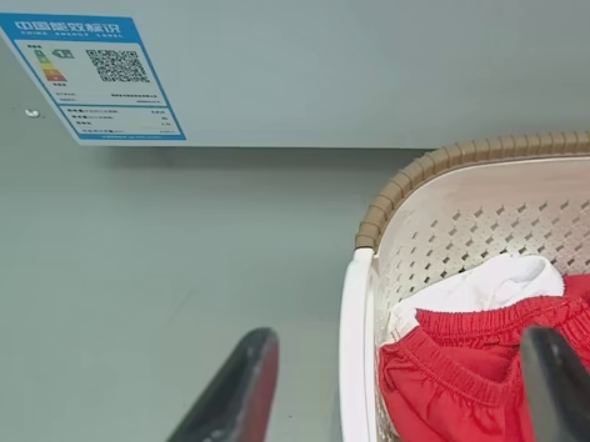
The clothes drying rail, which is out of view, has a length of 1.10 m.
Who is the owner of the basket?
The photo cannot show this

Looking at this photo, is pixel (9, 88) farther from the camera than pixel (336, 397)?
Yes.

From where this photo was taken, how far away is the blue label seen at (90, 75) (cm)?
About 39.1 centimetres.

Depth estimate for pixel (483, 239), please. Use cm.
About 35.0 centimetres.

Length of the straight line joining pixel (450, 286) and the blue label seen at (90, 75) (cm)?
About 24.6 centimetres.

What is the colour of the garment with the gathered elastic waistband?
The garment with the gathered elastic waistband is red.

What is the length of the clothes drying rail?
The clothes drying rail is 1.10 m long.

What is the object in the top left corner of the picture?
An energy label

